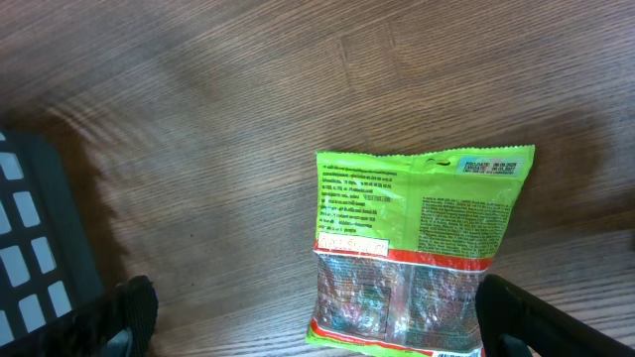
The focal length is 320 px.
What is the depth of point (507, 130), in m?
0.233
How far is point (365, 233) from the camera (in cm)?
22.7
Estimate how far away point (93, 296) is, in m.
0.283
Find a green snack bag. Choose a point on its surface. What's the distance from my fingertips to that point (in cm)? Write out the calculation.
Where the fingertips would meet: at (315, 293), depth ~ 9.5 cm
Green snack bag: at (413, 209), depth ~ 22.1 cm
Forward = object depth - fingertip depth = 22.1 - 9.5 = 12.6 cm
Right of the fingertips ~ 6.6 cm
Down from the fingertips ~ -1.3 cm
Straight-line distance = sqrt(forward**2 + right**2 + down**2) = sqrt(12.6**2 + 6.6**2 + (-1.3)**2) = 14.3 cm
